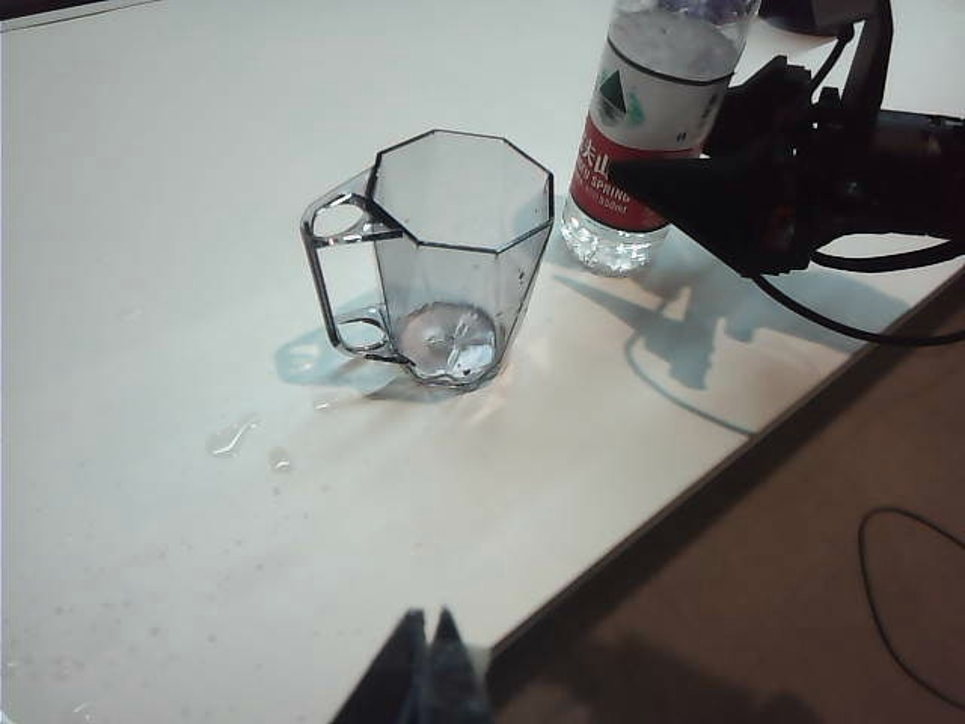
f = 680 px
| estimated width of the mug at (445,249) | 10 centimetres |
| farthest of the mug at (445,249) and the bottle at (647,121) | the bottle |
